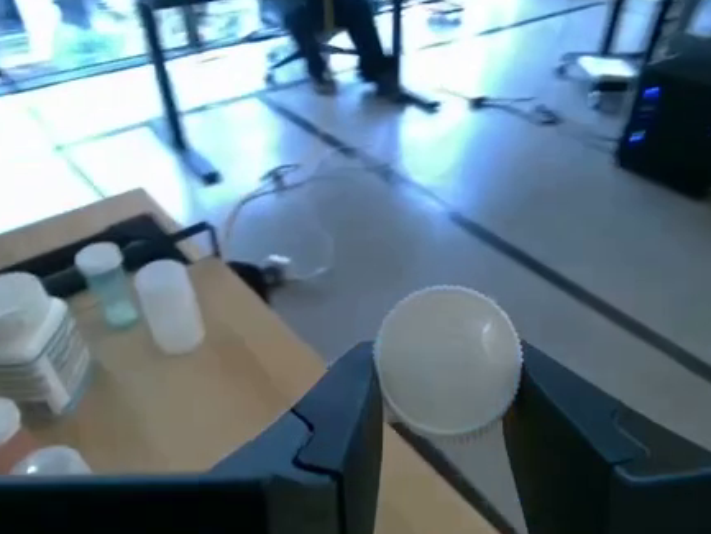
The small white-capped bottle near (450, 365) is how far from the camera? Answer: 0.09 metres
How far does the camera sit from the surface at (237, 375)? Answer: 0.36 metres
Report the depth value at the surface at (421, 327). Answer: 0.09 metres
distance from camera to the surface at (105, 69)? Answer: 3.33 metres
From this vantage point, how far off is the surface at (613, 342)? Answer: 1.64 metres
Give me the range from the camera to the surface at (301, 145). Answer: 2.70 metres
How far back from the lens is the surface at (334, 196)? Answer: 2.34 metres
